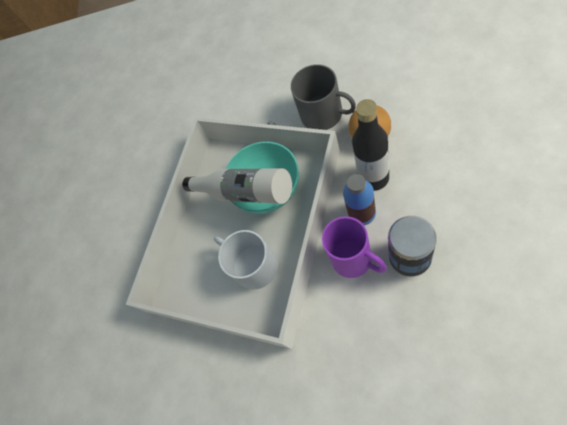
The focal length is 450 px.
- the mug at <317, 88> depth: 0.957m
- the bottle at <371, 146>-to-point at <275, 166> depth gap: 0.195m
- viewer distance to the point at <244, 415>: 0.766m
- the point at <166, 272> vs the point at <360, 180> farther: the point at <166, 272>
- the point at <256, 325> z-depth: 0.817m
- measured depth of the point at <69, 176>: 1.060m
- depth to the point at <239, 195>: 0.789m
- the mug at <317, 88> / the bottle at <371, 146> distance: 0.284m
